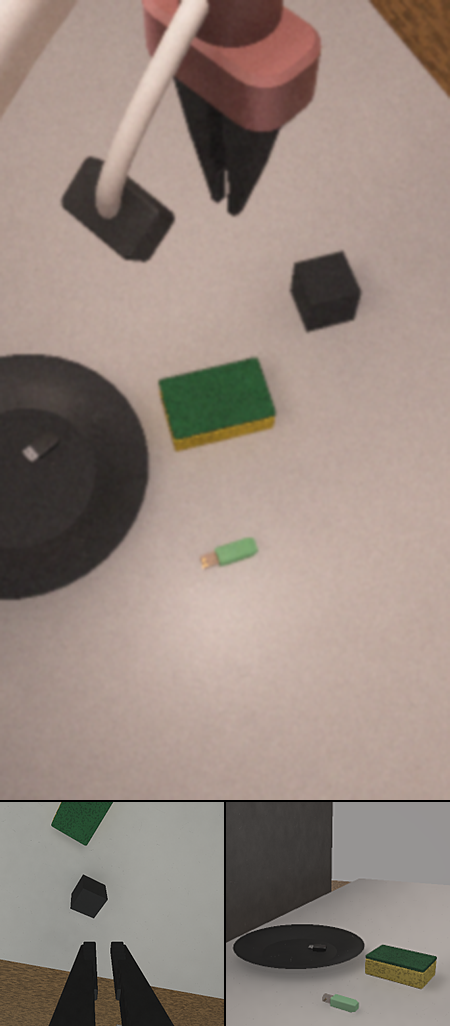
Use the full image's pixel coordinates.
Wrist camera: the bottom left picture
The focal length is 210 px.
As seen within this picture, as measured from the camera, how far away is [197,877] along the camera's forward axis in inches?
18.64

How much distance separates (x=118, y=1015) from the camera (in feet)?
7.285

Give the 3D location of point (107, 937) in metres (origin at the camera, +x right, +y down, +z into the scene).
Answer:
(-0.011, 0.062, 0.559)

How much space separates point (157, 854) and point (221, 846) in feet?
0.409

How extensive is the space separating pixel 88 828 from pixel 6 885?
0.709 ft

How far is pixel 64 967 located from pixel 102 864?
0.339m

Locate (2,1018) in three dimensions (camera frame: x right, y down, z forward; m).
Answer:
(-1.091, 1.040, 2.048)

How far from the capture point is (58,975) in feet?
5.576

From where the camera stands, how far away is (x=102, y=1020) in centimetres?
225.3

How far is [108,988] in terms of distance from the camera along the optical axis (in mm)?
1891

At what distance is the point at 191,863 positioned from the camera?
451 mm

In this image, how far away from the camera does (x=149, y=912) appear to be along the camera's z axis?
1.710 ft

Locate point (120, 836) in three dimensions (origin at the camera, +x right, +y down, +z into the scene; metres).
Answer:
(0.014, -0.143, 0.397)

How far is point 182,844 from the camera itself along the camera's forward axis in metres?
0.422

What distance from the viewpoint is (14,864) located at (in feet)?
1.330
